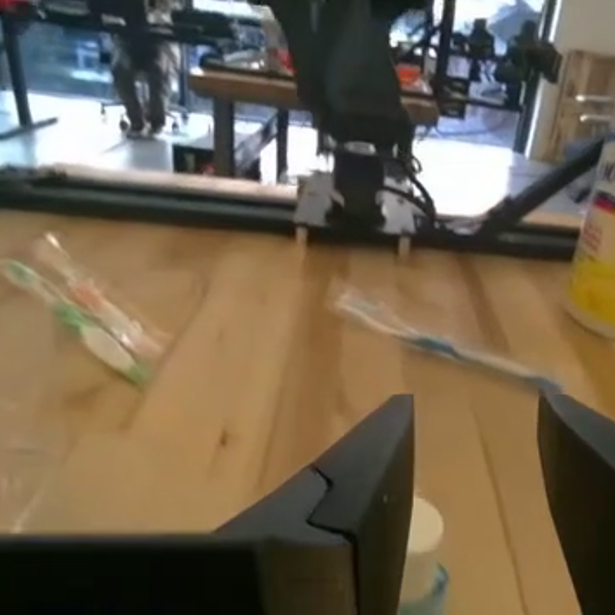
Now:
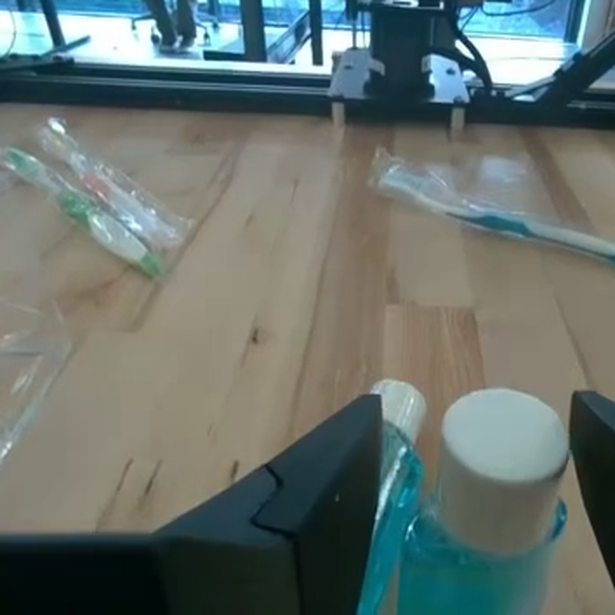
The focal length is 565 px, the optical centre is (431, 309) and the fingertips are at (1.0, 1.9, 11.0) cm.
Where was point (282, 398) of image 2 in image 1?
[245, 494]
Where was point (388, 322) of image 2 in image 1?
[335, 430]
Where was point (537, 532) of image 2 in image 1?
[424, 589]
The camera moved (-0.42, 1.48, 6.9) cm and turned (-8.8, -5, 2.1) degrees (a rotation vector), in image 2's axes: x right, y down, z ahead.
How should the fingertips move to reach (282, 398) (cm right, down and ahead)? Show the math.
Same point in image 1: (245, 494)
Lens distortion: small
Without the rotation = (245, 494) rotated by (8.8, 5, -2.1) degrees = (309, 404)
Disparity in x = 309 − 282 = 27 px
Pixels from centre = 309 − 431 = -122 px
Depth = (focal length × move right − pixels from centre × move ahead) / disparity = (565 × (-0.42) − (-122) × 6.9) / 27 = (-237.3 − (-841.8)) / 27 = 604.5 / 27 = 22.4 cm
Right of the camera = (x − centre x) × depth / focal length = (282 − 431) × 22.4 / 565 = -5.9 cm
Down from the camera = (y − centre y) × depth / focal length = (398 − 309) × 22.4 / 565 = 3.5 cm
From the fingertips = (right, down, depth) − fingertips = (-5.9, 3.5, 22.4) − (1.0, 1.9, 11.0) = (-6.9, 1.6, 11.4) cm
If I closed now, would that point be between the fingertips? no
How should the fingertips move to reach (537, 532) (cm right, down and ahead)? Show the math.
Same point in image 1: (424, 589)
Lens distortion: small
Without the rotation = (424, 589) rotated by (8.8, 5, -2.1) degrees = (481, 488)
Disparity in x = 481 − 537 = -56 px
Pixels from centre = 481 − 431 = 50 px
Depth = (focal length × move right − pixels from centre × move ahead) / disparity = (565 × (-0.42) − 50 × 6.9) / (-56) = (-237.3 − 345) / (-56) = -582.3 / (-56) = 10.4 cm
Right of the camera = (x − centre x) × depth / focal length = (537 − 431) × 10.4 / 565 = 2.0 cm
Down from the camera = (y − centre y) × depth / focal length = (532 − 309) × 10.4 / 565 = 4.1 cm
From the fingertips = (right, down, depth) − fingertips = (2.0, 4.1, 10.4) − (1.0, 1.9, 11.0) = (1.0, 2.2, -0.6) cm
If I closed now, would that point be between the fingertips? no
